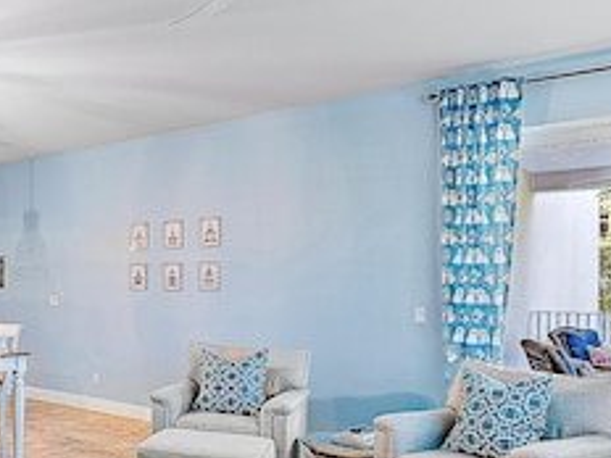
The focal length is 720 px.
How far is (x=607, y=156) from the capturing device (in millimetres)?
5428

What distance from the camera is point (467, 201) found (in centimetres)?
505

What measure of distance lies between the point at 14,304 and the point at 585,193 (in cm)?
549

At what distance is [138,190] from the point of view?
265 inches

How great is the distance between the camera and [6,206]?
25.2 ft

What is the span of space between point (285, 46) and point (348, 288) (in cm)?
197

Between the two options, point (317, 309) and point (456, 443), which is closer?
point (456, 443)

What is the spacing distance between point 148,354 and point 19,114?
2510mm

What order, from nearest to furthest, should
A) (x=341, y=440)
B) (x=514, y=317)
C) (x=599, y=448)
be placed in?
(x=599, y=448) < (x=341, y=440) < (x=514, y=317)

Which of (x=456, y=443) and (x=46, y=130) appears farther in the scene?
(x=46, y=130)

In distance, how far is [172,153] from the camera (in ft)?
21.4

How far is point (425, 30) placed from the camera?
4.32 metres

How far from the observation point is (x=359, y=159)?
18.5 feet

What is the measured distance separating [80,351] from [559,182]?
4.43 metres

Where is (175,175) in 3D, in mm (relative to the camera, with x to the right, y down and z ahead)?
(-1204, -483, 6514)

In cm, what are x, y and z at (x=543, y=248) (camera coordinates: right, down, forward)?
(151, 17, 554)

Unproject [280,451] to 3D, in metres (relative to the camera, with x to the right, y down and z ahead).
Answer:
(-0.16, 1.26, 4.06)

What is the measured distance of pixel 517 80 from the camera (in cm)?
503

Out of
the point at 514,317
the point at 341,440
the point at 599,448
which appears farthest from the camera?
the point at 514,317

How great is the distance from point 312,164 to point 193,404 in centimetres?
216

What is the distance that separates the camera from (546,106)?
510 cm

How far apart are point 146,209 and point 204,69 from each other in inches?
89.8
